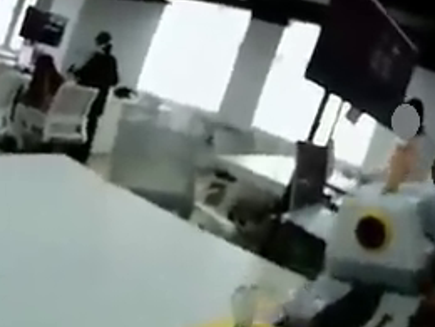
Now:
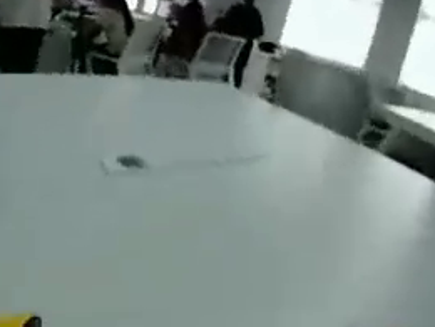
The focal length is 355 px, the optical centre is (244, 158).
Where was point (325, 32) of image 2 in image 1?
[181, 76]
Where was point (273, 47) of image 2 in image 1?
[129, 93]
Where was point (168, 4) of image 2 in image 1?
[29, 50]
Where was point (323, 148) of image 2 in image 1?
[143, 231]
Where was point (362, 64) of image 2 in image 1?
[217, 108]
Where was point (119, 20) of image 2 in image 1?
out of view
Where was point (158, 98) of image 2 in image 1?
out of view
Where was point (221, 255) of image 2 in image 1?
out of view
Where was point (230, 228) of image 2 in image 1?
out of view
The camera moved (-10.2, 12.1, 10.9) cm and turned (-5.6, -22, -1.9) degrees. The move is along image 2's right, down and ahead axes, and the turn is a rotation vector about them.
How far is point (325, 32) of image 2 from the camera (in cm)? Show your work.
Match in image 1: (181, 76)
Lens distortion: too large to triangulate
Depth ≈ 506.6 cm
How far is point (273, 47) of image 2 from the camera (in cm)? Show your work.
Match in image 1: (129, 93)
Lens distortion: too large to triangulate
Depth ≈ 461.4 cm
